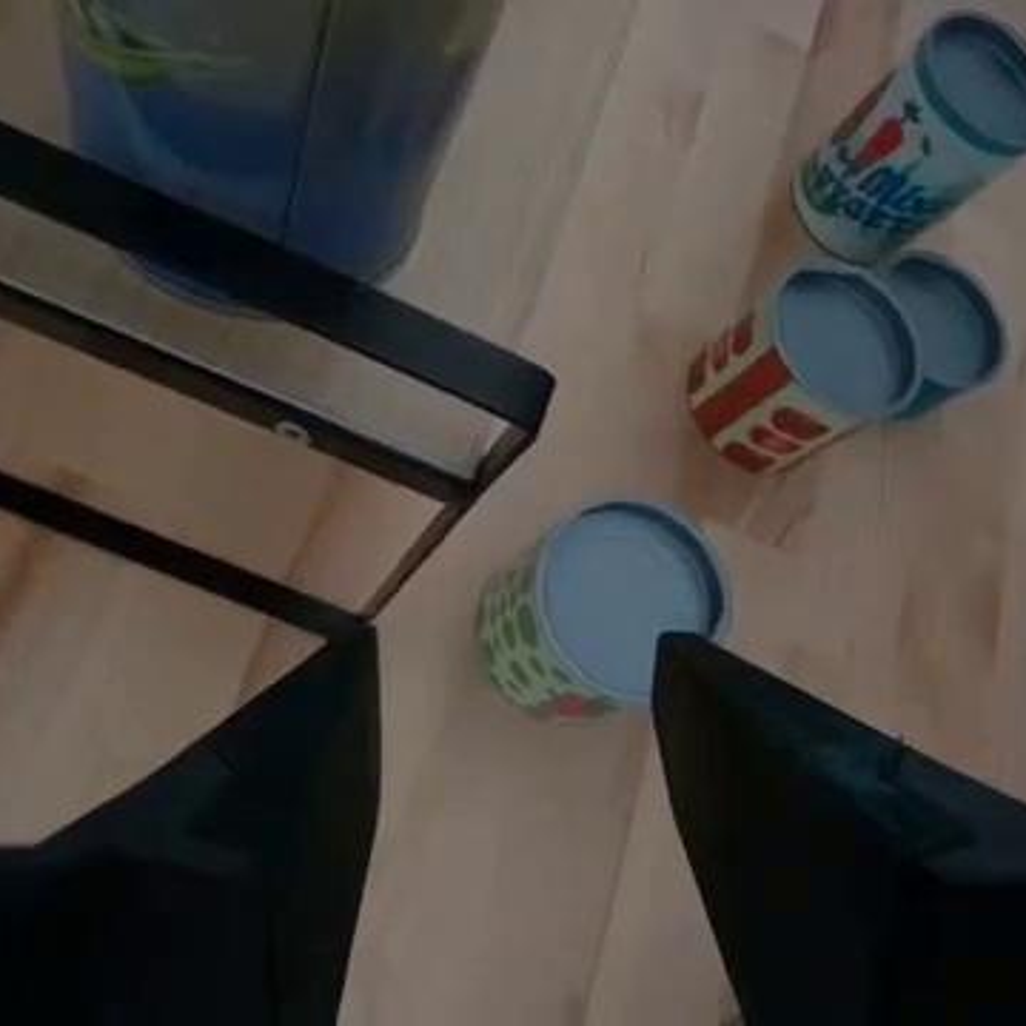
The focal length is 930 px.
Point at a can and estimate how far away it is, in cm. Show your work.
Pixel: (961, 112)
Endpoints: (877, 84), (964, 197)
Size in the image = √((964 − 877)² + (197 − 84)²) = 143 px
True size ≈ 5.8 cm
Depth = focal length × true size ÷ size in the image = 930 × 5.8 ÷ 143 = 37.7 cm
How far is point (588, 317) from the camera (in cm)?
37.2
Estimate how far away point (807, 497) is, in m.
0.374
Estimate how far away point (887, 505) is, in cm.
38.4
